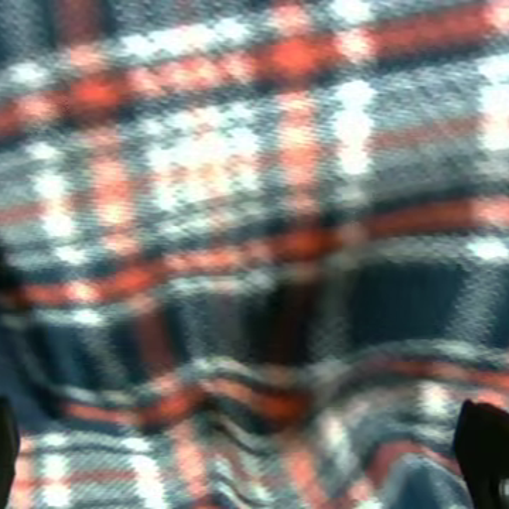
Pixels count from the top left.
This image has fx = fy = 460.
Q: Sideways and up-down adjustment to point the claw at the plaid garment at x=341, y=204 in meters? Answer in a sentence.
A: Move 0.021 m to the right and 0.039 m up.
Q: How far does the arm still need to advance before the fingertips are even with the plaid garment at x=341, y=204 in meters? Tell me briefly.
A: 0.025 m more.
